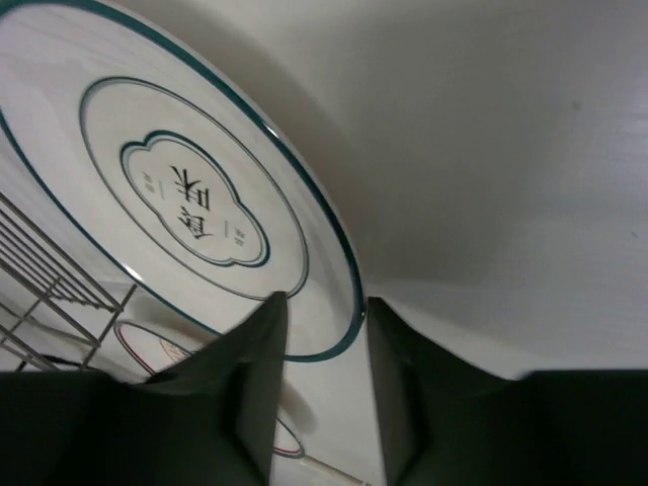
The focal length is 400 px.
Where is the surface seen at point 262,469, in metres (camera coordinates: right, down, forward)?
(-0.017, 0.056, 0.100)

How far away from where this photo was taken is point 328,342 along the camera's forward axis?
7.73 inches

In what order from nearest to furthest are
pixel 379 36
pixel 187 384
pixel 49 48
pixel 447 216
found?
pixel 187 384, pixel 379 36, pixel 447 216, pixel 49 48

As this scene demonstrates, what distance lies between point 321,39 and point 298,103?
0.02 metres

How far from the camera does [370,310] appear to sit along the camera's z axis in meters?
0.13

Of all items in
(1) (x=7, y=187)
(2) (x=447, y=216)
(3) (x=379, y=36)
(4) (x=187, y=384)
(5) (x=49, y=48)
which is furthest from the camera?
(1) (x=7, y=187)

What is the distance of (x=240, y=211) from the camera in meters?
0.15

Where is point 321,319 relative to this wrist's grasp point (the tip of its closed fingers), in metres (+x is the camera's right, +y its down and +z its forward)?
(-0.002, 0.011, 0.034)

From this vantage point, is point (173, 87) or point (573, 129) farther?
point (173, 87)

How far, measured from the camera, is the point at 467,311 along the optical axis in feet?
0.45

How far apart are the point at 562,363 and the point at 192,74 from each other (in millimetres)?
150

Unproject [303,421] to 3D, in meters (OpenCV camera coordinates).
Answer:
(-0.024, 0.148, 0.338)

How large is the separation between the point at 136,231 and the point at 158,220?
0.089 ft

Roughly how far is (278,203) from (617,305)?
0.11 metres

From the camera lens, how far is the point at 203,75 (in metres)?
0.12

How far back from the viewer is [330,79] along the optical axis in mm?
102

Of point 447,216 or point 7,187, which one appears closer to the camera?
point 447,216

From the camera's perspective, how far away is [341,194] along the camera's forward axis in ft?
0.42

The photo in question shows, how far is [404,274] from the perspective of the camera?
0.14m

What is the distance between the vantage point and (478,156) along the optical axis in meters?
0.10

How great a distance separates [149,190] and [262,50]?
0.312ft

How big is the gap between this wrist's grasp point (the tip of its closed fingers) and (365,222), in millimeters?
37

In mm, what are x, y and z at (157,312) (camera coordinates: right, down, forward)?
(-131, 48, 298)

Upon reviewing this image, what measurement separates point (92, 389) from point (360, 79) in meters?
0.09

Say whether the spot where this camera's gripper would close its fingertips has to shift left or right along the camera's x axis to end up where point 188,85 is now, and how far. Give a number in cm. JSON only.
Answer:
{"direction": "left", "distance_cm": 4.1}

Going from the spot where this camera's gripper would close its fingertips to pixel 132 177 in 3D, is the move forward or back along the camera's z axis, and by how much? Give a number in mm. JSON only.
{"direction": "forward", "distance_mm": 22}

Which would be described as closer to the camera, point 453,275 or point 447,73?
point 447,73
